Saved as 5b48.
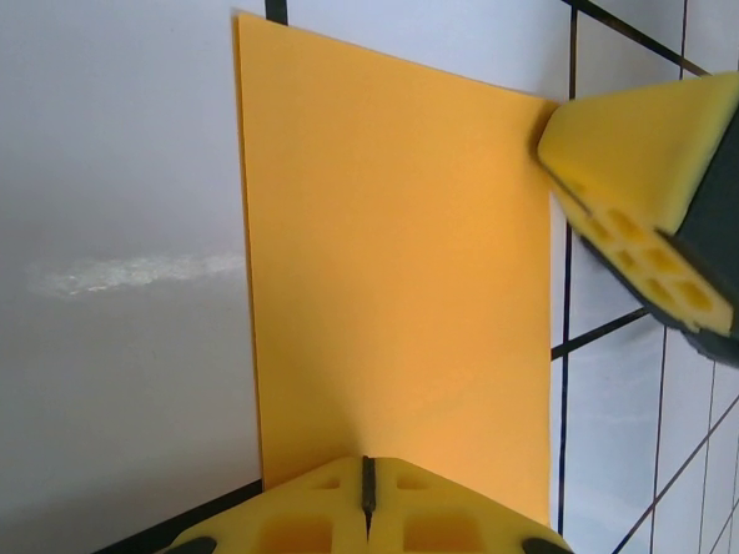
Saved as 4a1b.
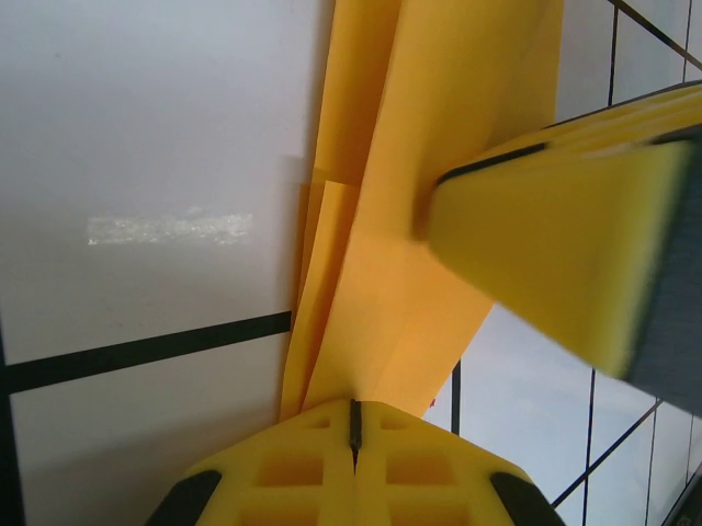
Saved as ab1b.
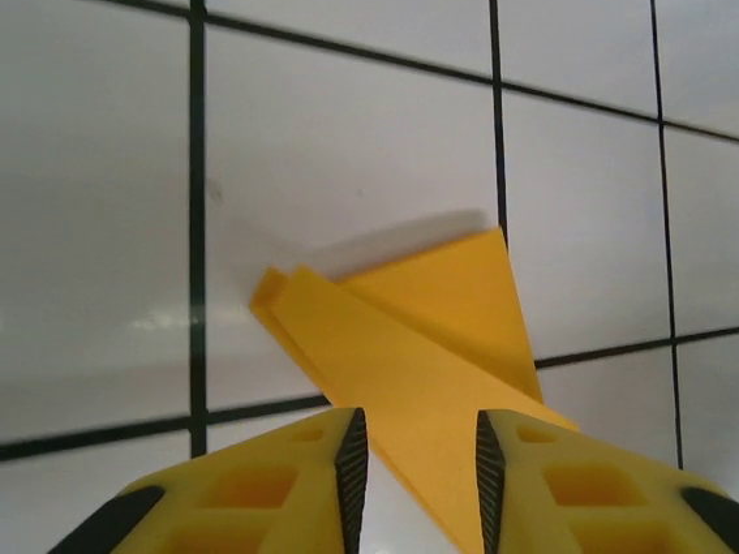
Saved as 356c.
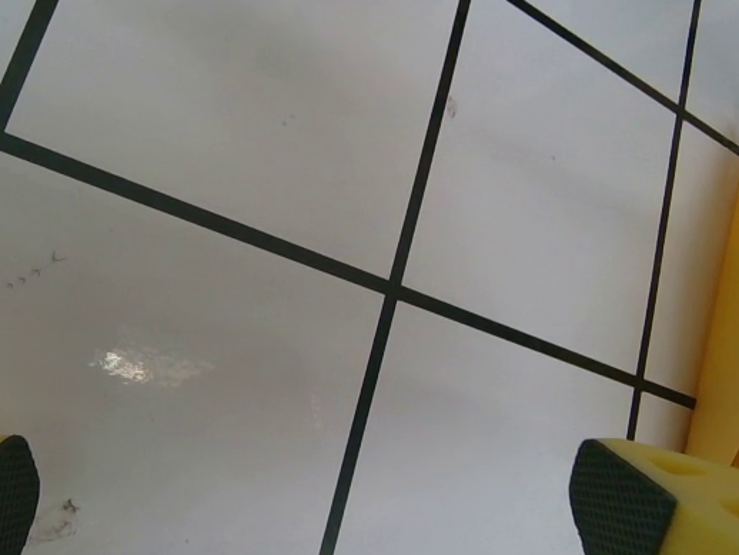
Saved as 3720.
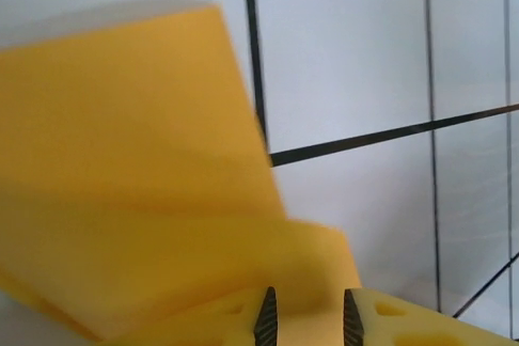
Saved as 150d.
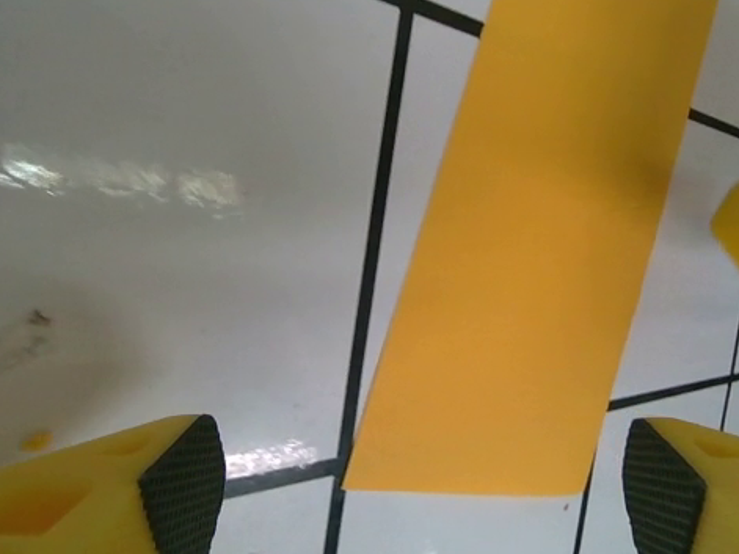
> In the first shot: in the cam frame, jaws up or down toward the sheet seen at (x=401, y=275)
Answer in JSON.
{"estimate": "up"}
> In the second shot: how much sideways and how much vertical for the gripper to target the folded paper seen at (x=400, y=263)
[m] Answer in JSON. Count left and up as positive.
{"left_m": -0.010, "up_m": 0.030}
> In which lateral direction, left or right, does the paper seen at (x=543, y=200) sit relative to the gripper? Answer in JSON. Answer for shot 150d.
{"estimate": "right"}
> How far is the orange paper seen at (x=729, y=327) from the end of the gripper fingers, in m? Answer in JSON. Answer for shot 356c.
{"estimate_m": 0.181}
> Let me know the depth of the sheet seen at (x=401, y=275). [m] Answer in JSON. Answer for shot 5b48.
{"estimate_m": 0.099}
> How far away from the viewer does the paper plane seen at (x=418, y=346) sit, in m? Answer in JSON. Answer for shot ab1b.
{"estimate_m": 0.148}
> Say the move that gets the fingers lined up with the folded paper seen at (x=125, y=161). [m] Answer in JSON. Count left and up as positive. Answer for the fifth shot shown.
{"left_m": 0.040, "up_m": 0.030}
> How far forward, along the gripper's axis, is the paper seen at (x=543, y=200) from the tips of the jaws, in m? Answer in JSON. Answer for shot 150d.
{"estimate_m": 0.083}
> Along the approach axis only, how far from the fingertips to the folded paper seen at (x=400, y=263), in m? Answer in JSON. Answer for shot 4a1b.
{"estimate_m": 0.017}
